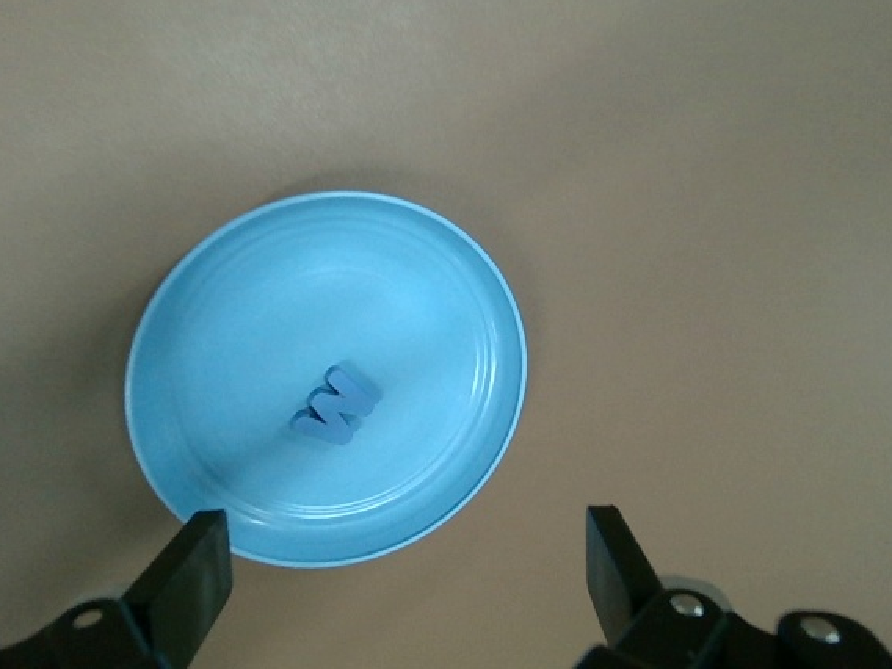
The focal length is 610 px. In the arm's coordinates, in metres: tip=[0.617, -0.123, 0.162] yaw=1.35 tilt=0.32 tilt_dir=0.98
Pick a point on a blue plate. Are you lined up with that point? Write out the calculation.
Blue plate: at (358, 289)
Going straight down, the gripper lands at: (333, 343)
Error right in the picture ≈ 0.014 m
Error up in the picture ≈ 0.028 m
Picture right, in the arm's axes = (cos(yaw), sin(yaw)) = (cos(1.35), sin(1.35)) = (0.219, 0.976)
Picture up, in the arm's axes = (-sin(yaw), cos(yaw)) = (-0.976, 0.219)
Move = error right × picture right + error up × picture up = 0.014 × (0.219, 0.976) + 0.028 × (-0.976, 0.219) = (-0.024, 0.020) m
Target = tip + move = (0.617, -0.123) + (-0.024, 0.020) = (0.593, -0.103) m
Length of the move = √((-0.024)² + 0.020²) = 0.031 m
Lined up (within 0.02 m)? 0.031 ≥ 0.02, so no
